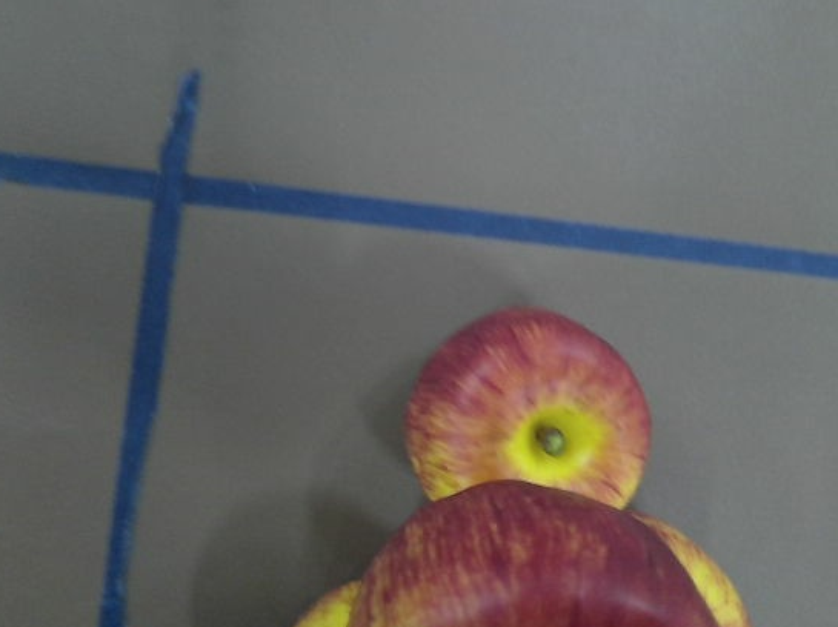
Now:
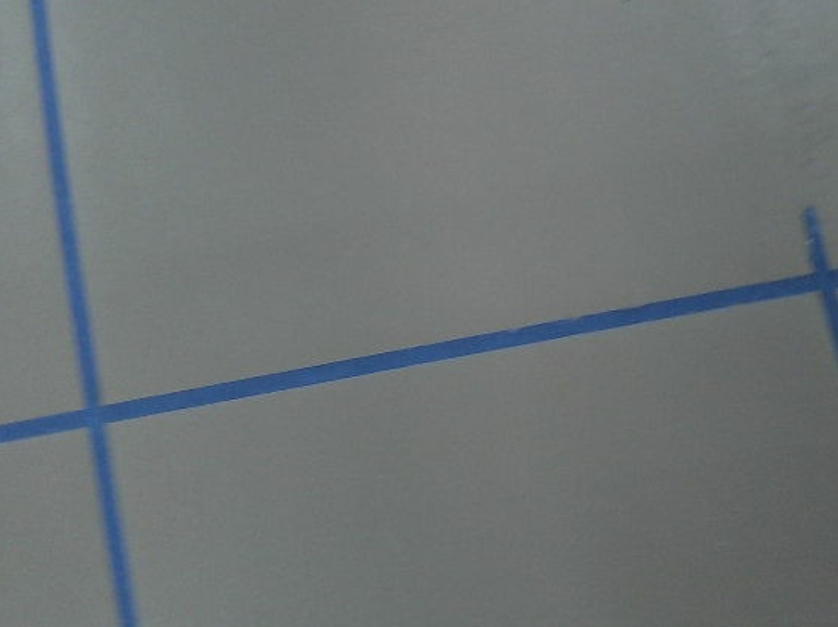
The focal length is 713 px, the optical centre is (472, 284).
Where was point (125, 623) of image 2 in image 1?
out of view
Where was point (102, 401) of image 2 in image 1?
out of view
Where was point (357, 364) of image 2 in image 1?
out of view
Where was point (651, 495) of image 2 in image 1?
out of view
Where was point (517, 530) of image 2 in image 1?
out of view
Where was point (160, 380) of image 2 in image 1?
out of view
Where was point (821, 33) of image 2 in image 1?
out of view
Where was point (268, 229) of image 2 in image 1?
out of view
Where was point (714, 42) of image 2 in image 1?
out of view
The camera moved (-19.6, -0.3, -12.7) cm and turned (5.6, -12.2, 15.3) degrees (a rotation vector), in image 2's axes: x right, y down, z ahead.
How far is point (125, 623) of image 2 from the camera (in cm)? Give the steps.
Match in image 1: out of view, so can't triangulate
Estimated depth ≈ 36.8 cm
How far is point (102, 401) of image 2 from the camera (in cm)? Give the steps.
Match in image 1: out of view, so can't triangulate
Estimated depth ≈ 38.4 cm
